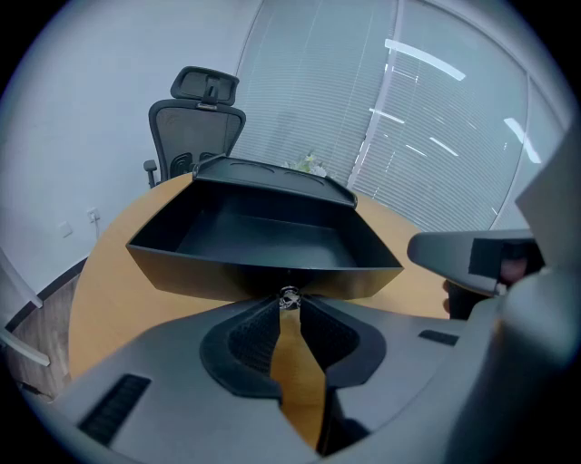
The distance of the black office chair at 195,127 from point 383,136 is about 96 centimetres.
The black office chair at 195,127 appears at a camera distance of 49 centimetres.
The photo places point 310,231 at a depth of 21 centimetres.
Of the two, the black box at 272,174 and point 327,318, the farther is the black box at 272,174.
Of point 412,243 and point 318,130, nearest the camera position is point 412,243.
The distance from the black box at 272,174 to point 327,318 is 21 centimetres.
